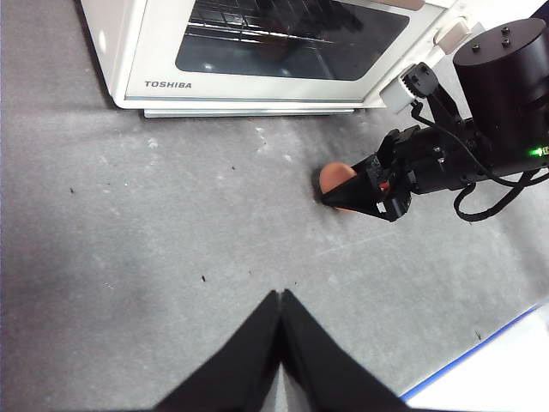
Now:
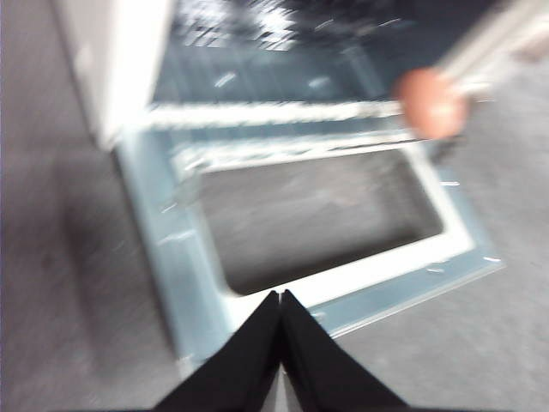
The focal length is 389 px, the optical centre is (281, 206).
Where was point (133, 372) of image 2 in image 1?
[140, 270]
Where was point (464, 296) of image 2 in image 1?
[406, 241]
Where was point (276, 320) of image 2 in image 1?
on the gripper
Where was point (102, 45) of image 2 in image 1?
[119, 24]
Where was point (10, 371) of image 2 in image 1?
[48, 261]
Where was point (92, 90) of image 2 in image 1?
[106, 62]
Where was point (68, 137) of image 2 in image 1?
[84, 104]
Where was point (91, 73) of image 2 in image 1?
[106, 49]
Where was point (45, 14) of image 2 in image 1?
[62, 13]
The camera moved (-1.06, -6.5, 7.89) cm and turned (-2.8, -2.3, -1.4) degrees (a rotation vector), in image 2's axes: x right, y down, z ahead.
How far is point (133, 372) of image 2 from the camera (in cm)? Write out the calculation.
Match in image 1: (140, 270)
Lens distortion: small
Corrected for the turn = (140, 270) rotated by (2.8, 2.3, 1.4) degrees = (157, 247)
Parallax in y = 247 - 372 = -125 px
Pixels from centre = 247 - 206 = 41 px
Depth = (focal length * move down - pixels from centre * move ahead) / parallax = (389 * (-6.5) - 41 * 7.89) / (-125) = (-2528.5 - 323.49) / (-125) = -2851.99 / (-125) = 22.8 cm
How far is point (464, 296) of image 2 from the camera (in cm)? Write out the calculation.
Match in image 1: (406, 241)
Lens distortion: small
Corrected for the turn = (406, 241) rotated by (2.8, 2.3, 1.4) degrees = (422, 226)
Parallax in y = 226 - 296 = -70 px
Pixels from centre = 226 - 206 = 20 px
Depth = (focal length * move down - pixels from centre * move ahead) / parallax = (389 * (-6.5) - 20 * 7.89) / (-70) = (-2528.5 - 157.8) / (-70) = -2686.3 / (-70) = 38.4 cm
